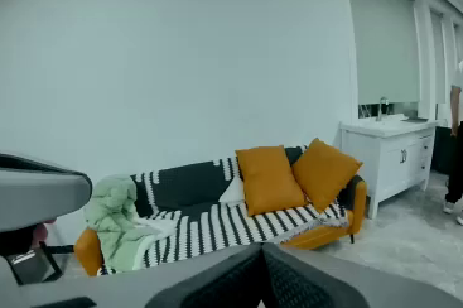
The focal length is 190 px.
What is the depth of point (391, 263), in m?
1.035
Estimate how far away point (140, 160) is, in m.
1.303
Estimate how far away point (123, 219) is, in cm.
100.8
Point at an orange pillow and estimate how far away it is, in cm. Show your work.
Pixel: (271, 188)
Edge pixels: (243, 183), (291, 174)
Size in the image = sqrt((291 - 243)^2 + (183 - 174)^2) = 49 px
Physical size: about 34.2 cm
Distance from the camera = focal length * physical size / size in the image = 190 * 34.2 / 49 = 132.6 cm
